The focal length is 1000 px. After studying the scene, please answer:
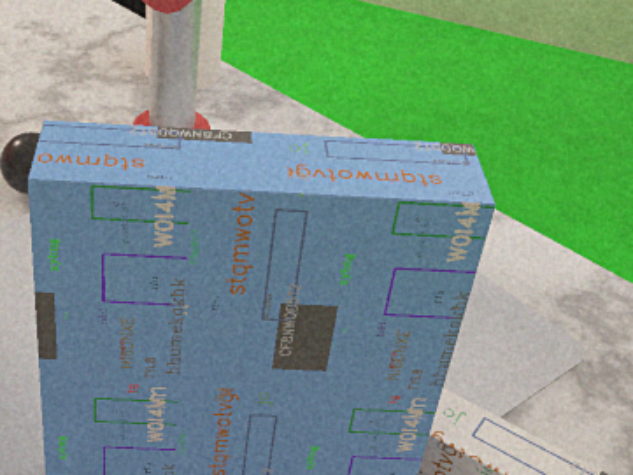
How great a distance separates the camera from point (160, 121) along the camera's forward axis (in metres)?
0.918

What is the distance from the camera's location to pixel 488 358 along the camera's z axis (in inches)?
31.34

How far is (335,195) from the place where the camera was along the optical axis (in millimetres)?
477

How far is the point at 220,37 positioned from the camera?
1.059m

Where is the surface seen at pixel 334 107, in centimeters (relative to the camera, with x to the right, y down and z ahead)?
(4.9, -37.1, 285.1)

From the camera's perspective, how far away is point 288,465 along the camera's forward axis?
598mm

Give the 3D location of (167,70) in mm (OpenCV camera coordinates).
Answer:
(-134, -150, 883)

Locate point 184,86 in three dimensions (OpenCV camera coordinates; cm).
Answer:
(-12.0, -13.7, 89.7)

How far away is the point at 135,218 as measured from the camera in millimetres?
475

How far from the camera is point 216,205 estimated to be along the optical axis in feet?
1.555

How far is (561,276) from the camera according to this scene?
89.4cm

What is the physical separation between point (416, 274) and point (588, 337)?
371mm

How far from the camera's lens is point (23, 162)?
0.851 m
